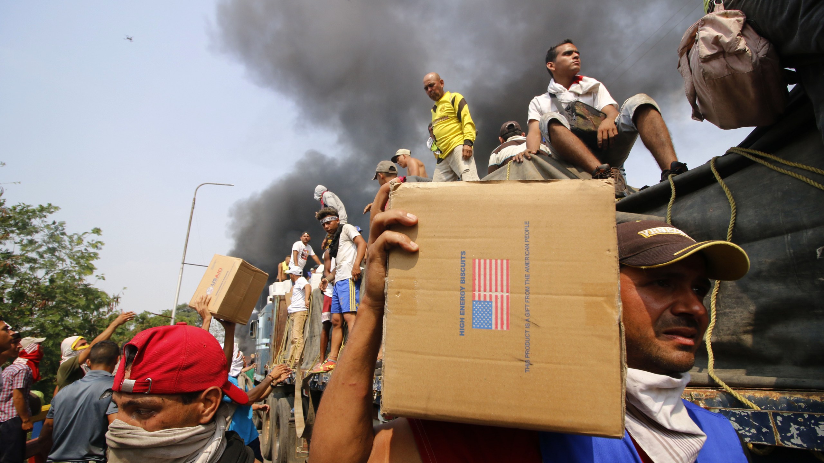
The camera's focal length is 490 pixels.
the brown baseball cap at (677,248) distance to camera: 77.0 centimeters.
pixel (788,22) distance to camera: 85.8 centimeters.
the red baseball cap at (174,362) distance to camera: 100.5 centimeters.
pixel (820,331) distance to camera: 82.8 centimeters.
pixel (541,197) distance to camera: 63.9 centimeters.
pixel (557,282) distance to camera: 61.1 centimeters.
